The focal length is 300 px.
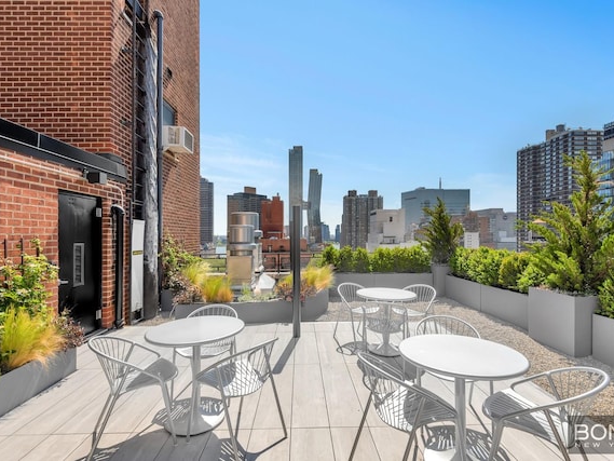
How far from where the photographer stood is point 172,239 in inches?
248

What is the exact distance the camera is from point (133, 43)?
5058 mm

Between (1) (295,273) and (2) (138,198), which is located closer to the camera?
(1) (295,273)

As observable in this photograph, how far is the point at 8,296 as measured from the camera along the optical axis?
2.73 metres

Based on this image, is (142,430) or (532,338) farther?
(532,338)

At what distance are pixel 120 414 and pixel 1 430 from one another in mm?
775

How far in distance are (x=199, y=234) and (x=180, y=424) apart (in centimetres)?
655

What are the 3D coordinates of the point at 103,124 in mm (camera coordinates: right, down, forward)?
(-3058, -1582, 4491)

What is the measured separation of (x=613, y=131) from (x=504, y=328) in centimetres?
8718

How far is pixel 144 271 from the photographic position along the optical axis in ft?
17.3

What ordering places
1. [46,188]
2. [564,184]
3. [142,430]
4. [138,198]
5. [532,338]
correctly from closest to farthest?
[142,430]
[46,188]
[532,338]
[138,198]
[564,184]

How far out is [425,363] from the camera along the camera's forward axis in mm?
1727

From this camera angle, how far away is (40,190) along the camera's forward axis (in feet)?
11.4

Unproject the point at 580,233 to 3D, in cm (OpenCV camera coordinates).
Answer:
(363, 4, 399)

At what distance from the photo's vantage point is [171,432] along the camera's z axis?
210cm

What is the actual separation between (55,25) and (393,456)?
6594 mm

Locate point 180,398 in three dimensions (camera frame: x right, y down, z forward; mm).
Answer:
(-1135, 1510, 2688)

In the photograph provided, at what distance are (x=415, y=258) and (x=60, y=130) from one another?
7.79 metres

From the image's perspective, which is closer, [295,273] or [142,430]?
[142,430]

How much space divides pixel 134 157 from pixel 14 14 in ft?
7.76

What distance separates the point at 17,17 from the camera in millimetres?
4309

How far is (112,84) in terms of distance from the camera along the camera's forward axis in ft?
14.9

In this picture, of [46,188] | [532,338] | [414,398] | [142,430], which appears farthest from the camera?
[532,338]
